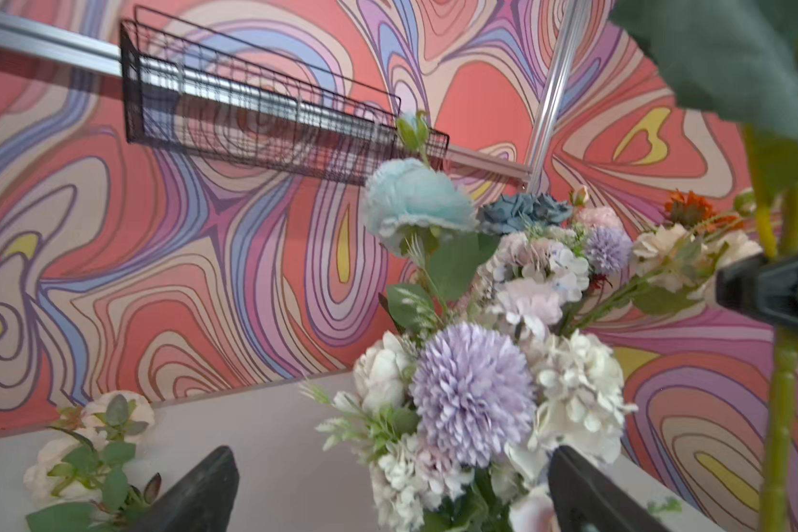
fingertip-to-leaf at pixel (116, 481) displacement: 12.0 inches to the left, then 10.0 inches down, then 6.7 inches forward
